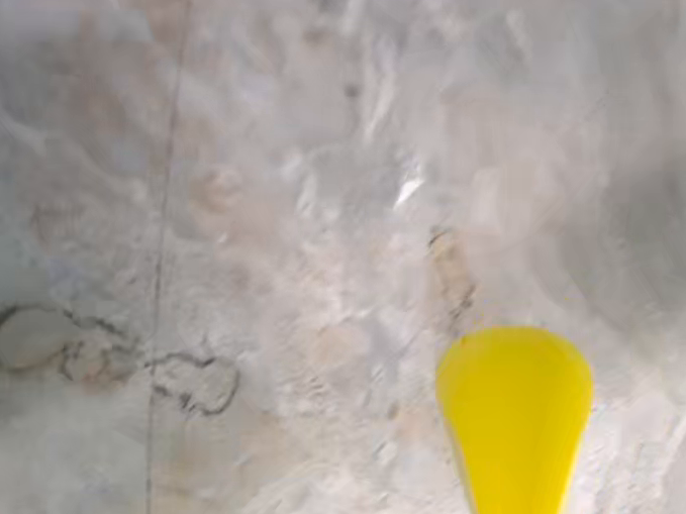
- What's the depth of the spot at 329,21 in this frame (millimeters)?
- 219 mm
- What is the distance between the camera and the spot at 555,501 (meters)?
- 0.085 m
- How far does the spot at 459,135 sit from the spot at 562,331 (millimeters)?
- 82 mm
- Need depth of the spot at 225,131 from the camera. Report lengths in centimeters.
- 20.0 cm
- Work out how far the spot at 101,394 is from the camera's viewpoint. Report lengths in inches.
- 7.1 in
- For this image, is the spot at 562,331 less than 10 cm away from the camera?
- No
